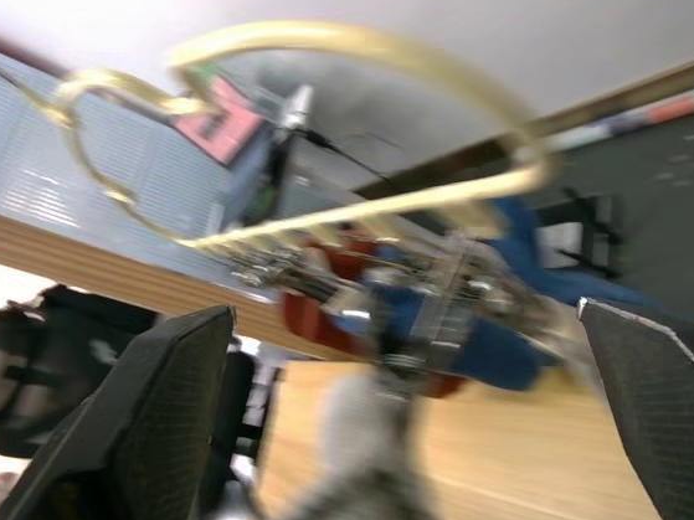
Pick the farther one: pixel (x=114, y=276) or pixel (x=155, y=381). Pixel (x=114, y=276)
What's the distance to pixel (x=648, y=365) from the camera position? ~7.8 cm
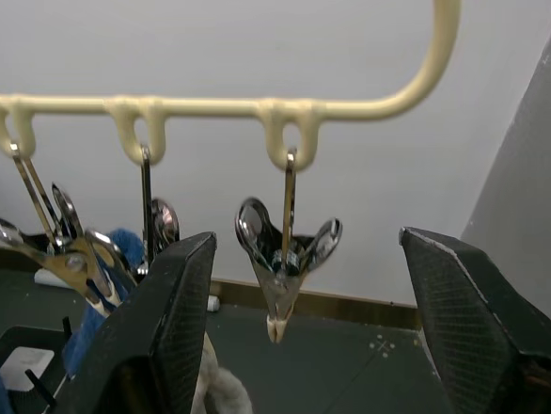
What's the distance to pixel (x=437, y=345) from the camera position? ~8.5 cm
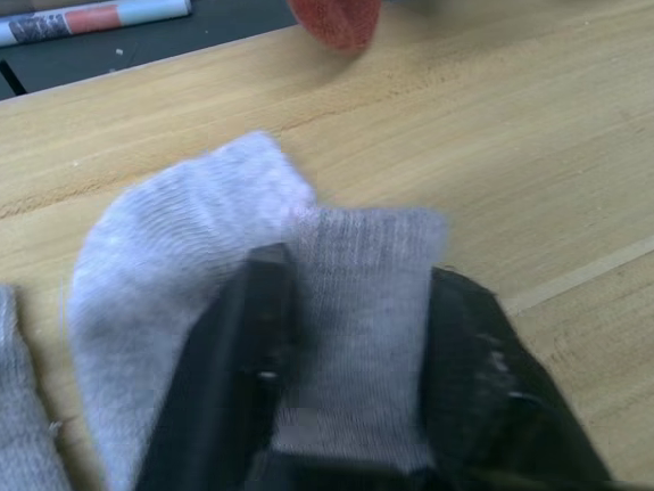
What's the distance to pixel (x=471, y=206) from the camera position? ~12.9 cm
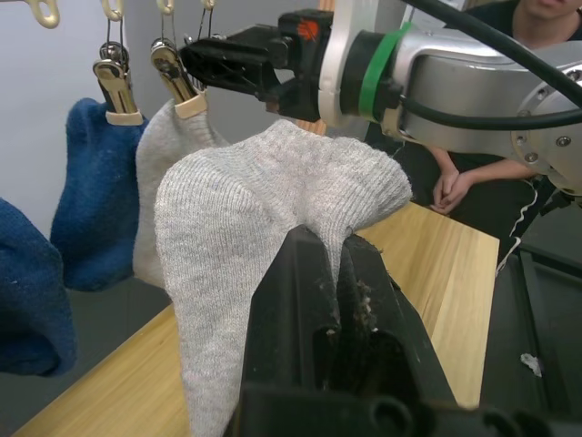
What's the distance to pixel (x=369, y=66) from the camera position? ~19.3 cm
